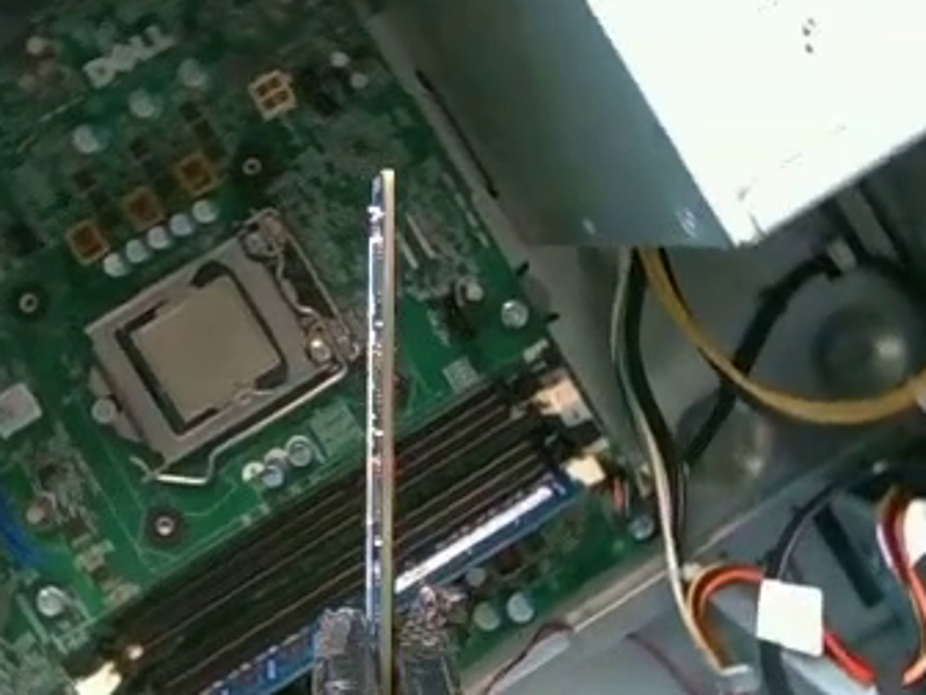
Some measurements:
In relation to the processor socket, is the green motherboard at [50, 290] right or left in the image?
left
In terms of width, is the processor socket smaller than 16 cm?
yes
